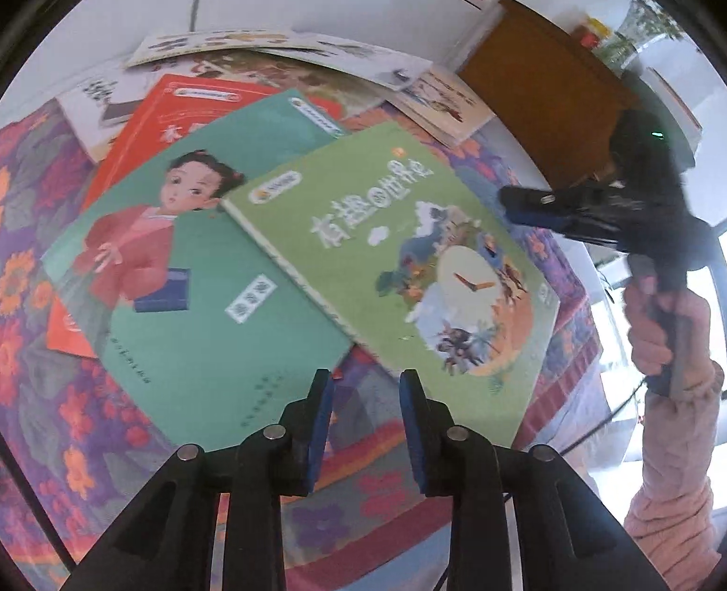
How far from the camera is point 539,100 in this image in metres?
0.433

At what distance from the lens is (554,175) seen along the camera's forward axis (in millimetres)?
491

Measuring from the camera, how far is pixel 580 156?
42.1 centimetres

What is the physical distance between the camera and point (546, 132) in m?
0.461

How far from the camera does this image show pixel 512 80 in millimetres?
446

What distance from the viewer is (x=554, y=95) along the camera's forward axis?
399mm
